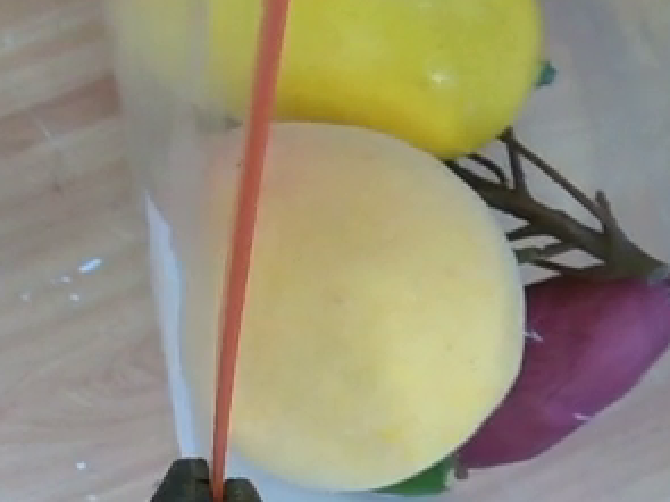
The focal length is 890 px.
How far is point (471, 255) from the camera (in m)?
0.173
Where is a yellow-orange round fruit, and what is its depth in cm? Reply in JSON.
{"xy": [382, 307], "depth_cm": 16.7}
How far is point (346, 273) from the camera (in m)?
0.167
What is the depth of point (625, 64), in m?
0.353
